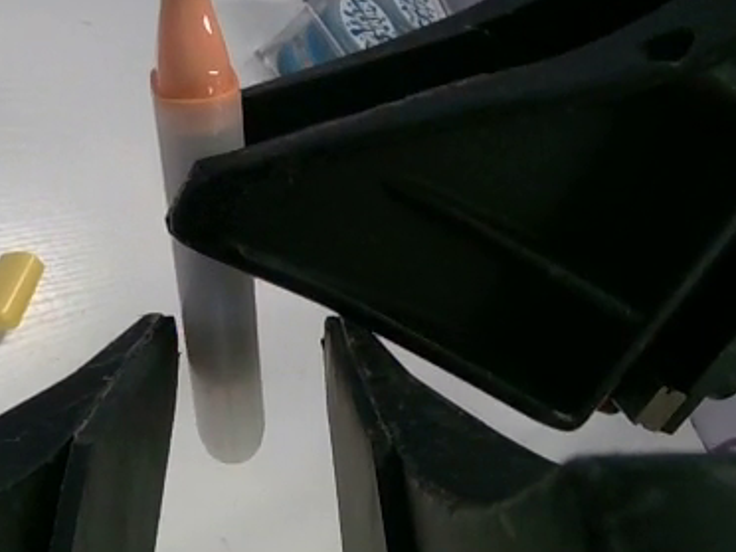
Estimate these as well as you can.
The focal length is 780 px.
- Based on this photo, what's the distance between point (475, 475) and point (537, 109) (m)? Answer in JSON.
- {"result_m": 0.064}
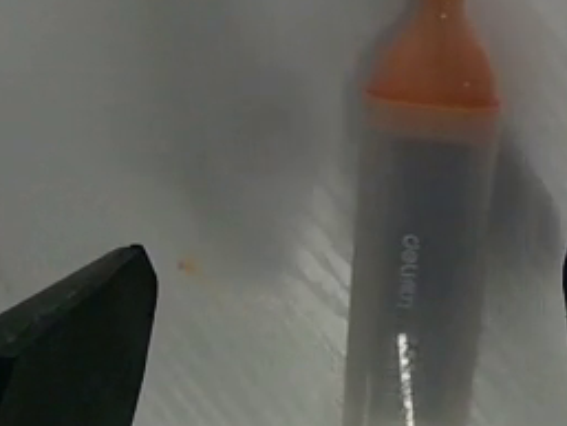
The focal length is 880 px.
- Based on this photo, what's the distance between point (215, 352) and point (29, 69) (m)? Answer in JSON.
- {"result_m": 0.064}
